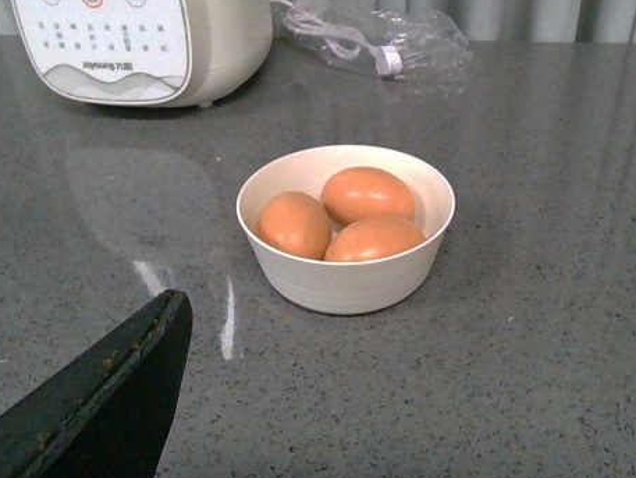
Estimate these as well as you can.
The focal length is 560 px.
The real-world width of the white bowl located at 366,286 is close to 10.9 cm.
